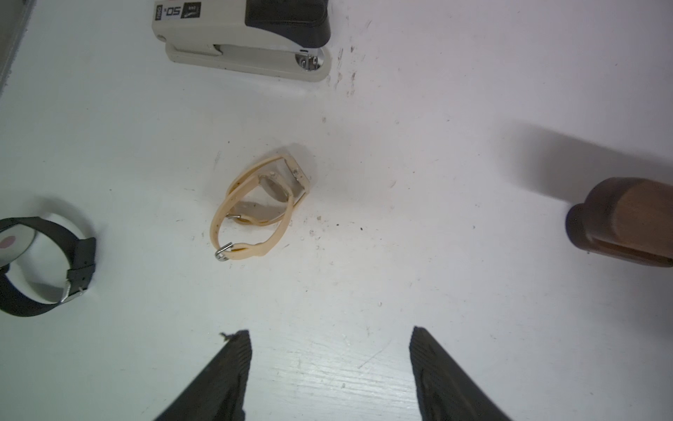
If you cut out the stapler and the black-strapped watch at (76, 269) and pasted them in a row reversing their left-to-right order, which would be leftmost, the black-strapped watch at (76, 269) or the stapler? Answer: the stapler
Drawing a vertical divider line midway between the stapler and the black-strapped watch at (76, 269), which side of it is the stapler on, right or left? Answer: right
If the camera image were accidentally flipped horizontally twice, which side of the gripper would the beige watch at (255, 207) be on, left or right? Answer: left
